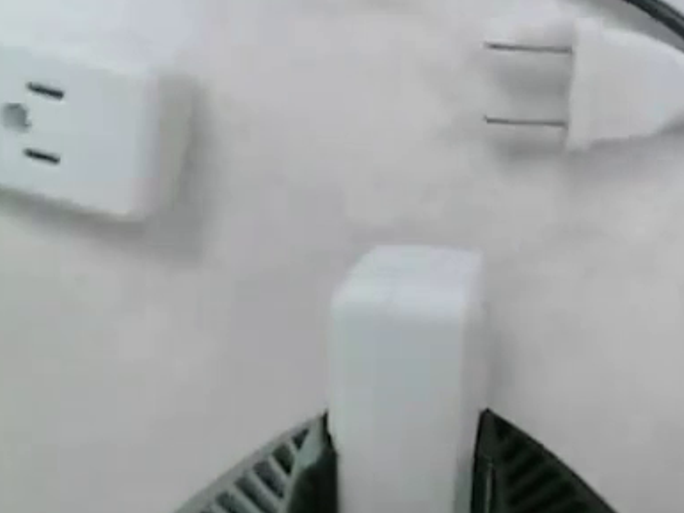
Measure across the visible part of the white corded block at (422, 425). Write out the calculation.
Real size ≈ 2.3 cm
Edges: (329, 425), (477, 425)
Size in the image = 477 - 329 = 148 px
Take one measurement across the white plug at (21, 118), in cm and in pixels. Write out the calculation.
Real size ≈ 2.5 cm
Edges: (6, 186), (37, 48)
Size in the image = √((37 - 6)² + (186 - 48)²) = 141 px
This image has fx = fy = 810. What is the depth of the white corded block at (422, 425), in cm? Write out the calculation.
Depth = focal length · real size / size in the image = 810 · 2.3 / 148 = 12.6 cm
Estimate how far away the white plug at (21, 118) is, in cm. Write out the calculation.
Depth = focal length · real size / size in the image = 810 · 2.5 / 141 = 14.4 cm
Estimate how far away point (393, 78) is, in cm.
13.4
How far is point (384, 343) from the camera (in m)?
0.117
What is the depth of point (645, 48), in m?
0.131
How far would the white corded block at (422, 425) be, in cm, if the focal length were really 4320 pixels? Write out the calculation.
Depth = focal length · real size / size in the image = 4320 · 2.3 / 148 = 67.1 cm
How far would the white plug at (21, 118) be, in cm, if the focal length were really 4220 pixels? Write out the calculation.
Depth = focal length · real size / size in the image = 4220 · 2.5 / 141 = 74.8 cm
